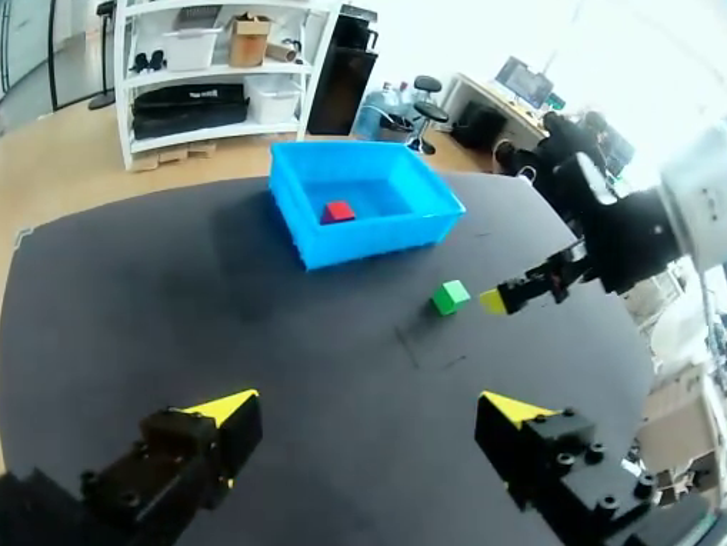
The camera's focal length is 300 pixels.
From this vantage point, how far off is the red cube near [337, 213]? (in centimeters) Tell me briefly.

Relative to the camera, the red cube near [337, 213] sits at a depth of 36.5 cm.

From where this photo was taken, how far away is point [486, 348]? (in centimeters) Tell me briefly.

The camera is separated from point [486, 348] by 34.8 cm.

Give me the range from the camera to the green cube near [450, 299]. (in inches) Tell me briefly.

Seen from the camera, the green cube near [450, 299] lies at a depth of 13.6 in.

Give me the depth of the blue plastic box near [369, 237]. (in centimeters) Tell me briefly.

The blue plastic box near [369, 237] sits 34.2 cm from the camera.

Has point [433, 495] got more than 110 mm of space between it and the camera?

Yes

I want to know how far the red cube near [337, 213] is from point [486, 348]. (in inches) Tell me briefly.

The distance of the red cube near [337, 213] from point [486, 348] is about 9.8 in.

